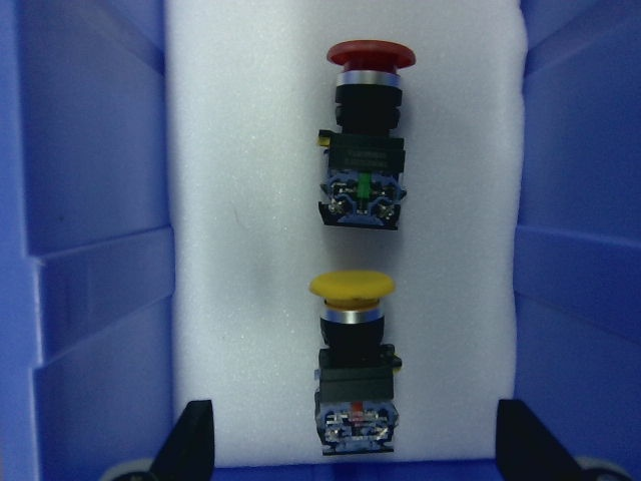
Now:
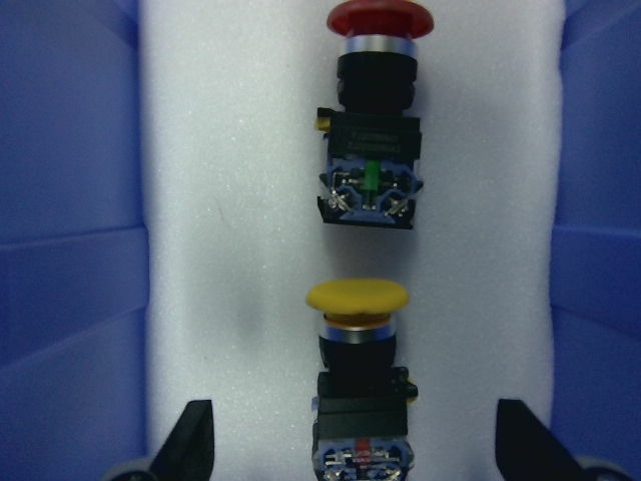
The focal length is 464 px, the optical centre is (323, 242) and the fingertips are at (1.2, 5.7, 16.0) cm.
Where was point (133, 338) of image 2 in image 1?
[162, 321]
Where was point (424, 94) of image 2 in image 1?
[408, 115]
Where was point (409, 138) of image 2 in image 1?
[395, 155]
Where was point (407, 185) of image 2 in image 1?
[393, 194]
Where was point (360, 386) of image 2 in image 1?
[355, 359]
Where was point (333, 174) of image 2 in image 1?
[332, 185]
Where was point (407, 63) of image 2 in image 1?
[393, 93]
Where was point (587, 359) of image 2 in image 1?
[542, 337]
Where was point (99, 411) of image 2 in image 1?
[133, 386]
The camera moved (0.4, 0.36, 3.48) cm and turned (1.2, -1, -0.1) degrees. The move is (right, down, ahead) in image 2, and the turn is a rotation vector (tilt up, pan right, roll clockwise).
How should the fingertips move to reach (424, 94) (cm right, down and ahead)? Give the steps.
Match in image 1: (408, 115)
Lens distortion: small
Corrected for the turn = (408, 115) rotated by (-1.2, 1, 0.1) degrees = (416, 125)
Shift in y = 125 - 94 = 31 px
Pixels from centre = 125 - 242 = -117 px
Depth = (focal length · move down - pixels from centre · move ahead) / shift = (464 · 0.36 - (-117) · 3.48) / 31 = (167.04 - (-407.16)) / 31 = 574.2 / 31 = 18.5 cm
Right of the camera = (x - centre x) · depth / focal length = (424 - 323) · 18.5 / 464 = 4.0 cm
Down from the camera = (y - centre y) · depth / focal length = (94 - 242) · 18.5 / 464 = -5.9 cm
Offset = (right, down, depth) - fingertips = (4.0, -5.9, 18.5) - (1.2, 5.7, 16.0) = (2.8, -11.6, 2.5) cm
Between the fingers? no
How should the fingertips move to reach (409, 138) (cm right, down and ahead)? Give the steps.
Match in image 1: (395, 155)
Lens distortion: small
Corrected for the turn = (395, 155) rotated by (-1.2, 1, 0.1) degrees = (403, 165)
Shift in y = 165 - 138 = 27 px
Pixels from centre = 165 - 242 = -77 px
Depth = (focal length · move down - pixels from centre · move ahead) / shift = (464 · 0.36 - (-77) · 3.48) / 27 = (167.04 - (-267.96)) / 27 = 435 / 27 = 16.1 cm
Right of the camera = (x - centre x) · depth / focal length = (409 - 323) · 16.1 / 464 = 3.0 cm
Down from the camera = (y - centre y) · depth / focal length = (138 - 242) · 16.1 / 464 = -3.6 cm
Offset = (right, down, depth) - fingertips = (3.0, -3.6, 16.1) - (1.2, 5.7, 16.0) = (1.8, -9.3, 0.1) cm
Between the fingers? no
